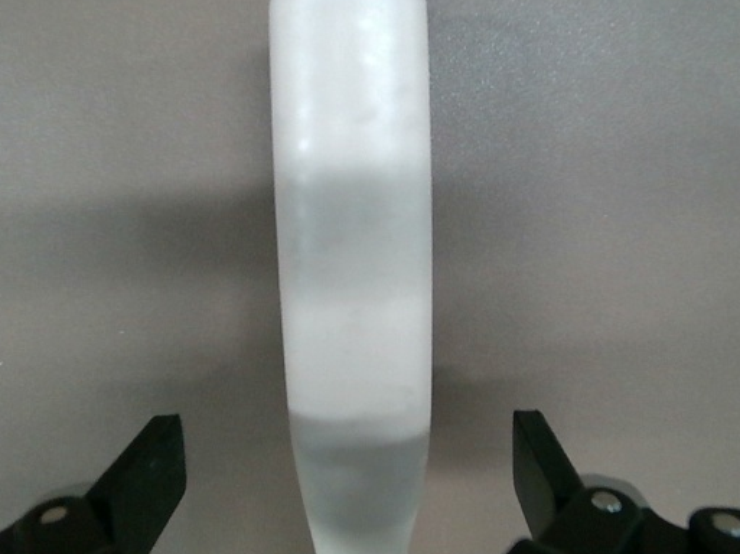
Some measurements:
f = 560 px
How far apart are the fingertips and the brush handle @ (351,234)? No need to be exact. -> I estimate 0.07 metres.
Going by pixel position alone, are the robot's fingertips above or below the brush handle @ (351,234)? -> In the picture, the robot's fingertips are below the brush handle @ (351,234).
